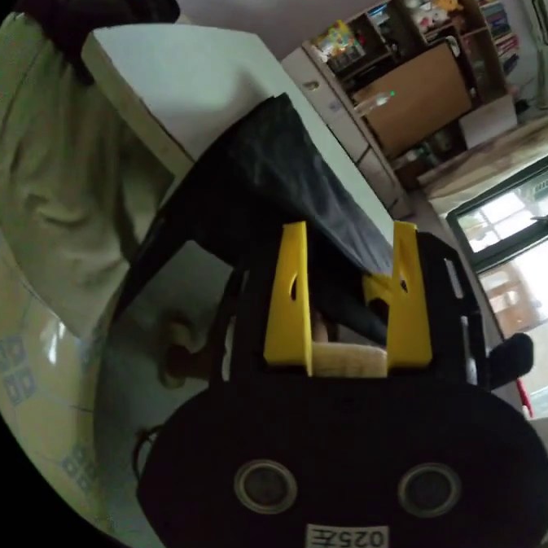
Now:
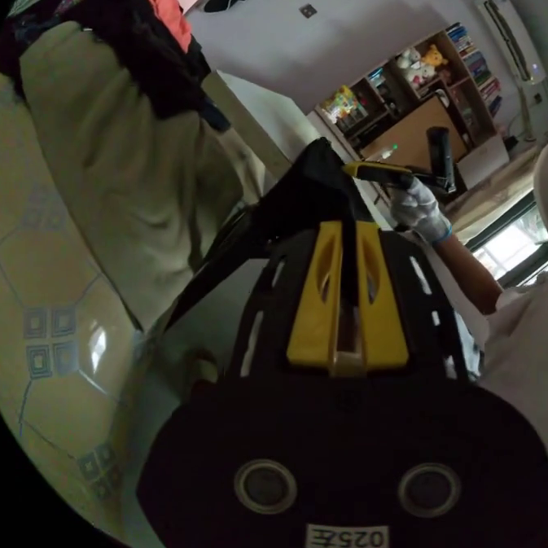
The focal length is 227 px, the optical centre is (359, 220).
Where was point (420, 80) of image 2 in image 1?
[429, 23]
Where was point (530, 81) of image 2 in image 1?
out of view
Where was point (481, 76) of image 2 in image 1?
[499, 30]
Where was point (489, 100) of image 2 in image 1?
[505, 57]
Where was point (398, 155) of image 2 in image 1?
[395, 103]
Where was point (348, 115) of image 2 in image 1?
[343, 53]
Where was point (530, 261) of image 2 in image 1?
[524, 235]
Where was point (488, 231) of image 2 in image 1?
[484, 196]
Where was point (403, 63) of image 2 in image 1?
[411, 2]
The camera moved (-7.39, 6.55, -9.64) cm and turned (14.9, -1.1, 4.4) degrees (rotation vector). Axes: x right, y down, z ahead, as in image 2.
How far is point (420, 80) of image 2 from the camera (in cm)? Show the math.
In image 1: (429, 23)
Lens distortion: too large to triangulate
Depth ≈ 159.6 cm
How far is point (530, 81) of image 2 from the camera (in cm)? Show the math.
In image 1: out of view, so can't triangulate
Depth ≈ 164.2 cm
